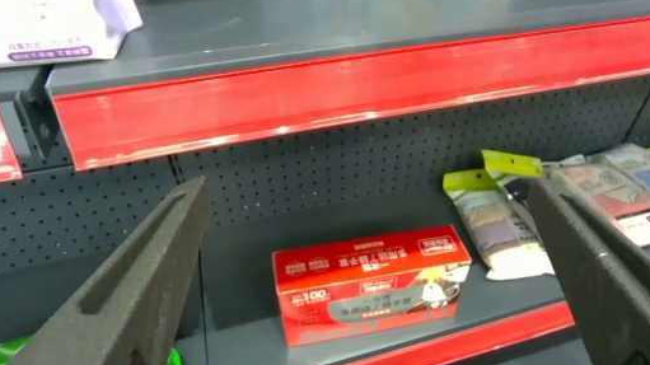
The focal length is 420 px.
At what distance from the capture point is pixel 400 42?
25.5 cm

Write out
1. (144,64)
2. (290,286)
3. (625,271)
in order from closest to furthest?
(625,271) → (144,64) → (290,286)

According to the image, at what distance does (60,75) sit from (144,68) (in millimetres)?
48

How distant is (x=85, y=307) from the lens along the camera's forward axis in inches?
3.13

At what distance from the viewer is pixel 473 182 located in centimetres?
73.5

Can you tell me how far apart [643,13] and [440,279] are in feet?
1.085

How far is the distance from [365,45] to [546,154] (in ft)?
2.268

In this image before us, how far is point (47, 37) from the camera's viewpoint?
23.6 cm

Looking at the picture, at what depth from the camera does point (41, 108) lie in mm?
246

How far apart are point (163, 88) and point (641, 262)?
22.7 centimetres

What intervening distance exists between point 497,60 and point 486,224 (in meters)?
0.443

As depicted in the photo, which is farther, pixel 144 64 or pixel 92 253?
pixel 92 253

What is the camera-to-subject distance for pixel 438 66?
26.4cm

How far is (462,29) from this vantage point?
10.39 inches

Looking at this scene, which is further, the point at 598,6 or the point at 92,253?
the point at 92,253

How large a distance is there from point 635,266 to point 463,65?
0.203m

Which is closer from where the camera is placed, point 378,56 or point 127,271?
point 127,271

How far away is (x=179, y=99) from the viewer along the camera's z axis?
0.780ft

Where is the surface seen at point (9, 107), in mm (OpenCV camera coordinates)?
(-167, -39, 226)

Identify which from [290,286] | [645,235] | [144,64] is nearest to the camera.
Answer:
[144,64]

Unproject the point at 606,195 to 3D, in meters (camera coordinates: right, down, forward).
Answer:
(0.477, 0.021, 0.686)

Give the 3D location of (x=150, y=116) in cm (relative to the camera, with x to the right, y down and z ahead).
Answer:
(-9.7, -3.7, 23.7)

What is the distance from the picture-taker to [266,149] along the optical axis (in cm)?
67.6
